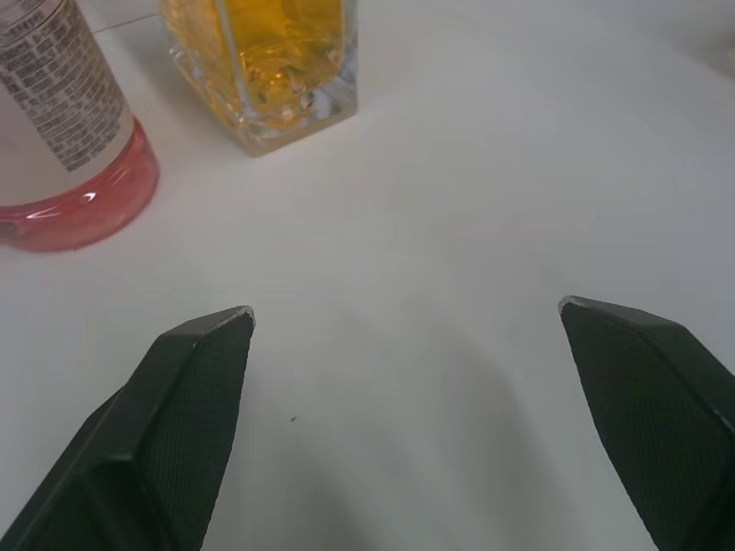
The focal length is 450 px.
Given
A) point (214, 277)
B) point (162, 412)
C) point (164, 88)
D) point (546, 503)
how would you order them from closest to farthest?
point (162, 412) → point (546, 503) → point (214, 277) → point (164, 88)

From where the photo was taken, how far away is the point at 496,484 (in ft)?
0.37

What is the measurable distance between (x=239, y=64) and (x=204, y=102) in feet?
0.21

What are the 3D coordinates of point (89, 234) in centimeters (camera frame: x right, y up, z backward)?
(-9.6, 1.3, -15.5)

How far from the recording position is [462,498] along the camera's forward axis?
11.3cm

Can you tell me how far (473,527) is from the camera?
108 mm

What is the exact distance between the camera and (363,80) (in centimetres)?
22.0

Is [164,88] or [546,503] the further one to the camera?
[164,88]

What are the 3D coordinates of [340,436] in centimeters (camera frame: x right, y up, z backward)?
(-0.7, -4.4, -12.1)

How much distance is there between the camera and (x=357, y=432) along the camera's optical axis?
4.82 inches

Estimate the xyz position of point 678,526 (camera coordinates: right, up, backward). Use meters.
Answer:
(0.045, -0.037, -0.065)

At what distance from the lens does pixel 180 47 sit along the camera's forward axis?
0.590 ft

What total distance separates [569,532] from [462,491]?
0.03m

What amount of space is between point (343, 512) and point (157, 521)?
6.1 cm

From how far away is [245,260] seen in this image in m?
0.16

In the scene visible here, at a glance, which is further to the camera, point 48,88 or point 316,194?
point 316,194

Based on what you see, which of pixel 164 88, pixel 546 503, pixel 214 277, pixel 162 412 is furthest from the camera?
pixel 164 88

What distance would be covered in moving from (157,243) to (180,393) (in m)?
0.11

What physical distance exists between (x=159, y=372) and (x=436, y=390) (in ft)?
0.27

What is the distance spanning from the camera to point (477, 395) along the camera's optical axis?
127 mm

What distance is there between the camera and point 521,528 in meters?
0.11

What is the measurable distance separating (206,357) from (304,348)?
0.06 m
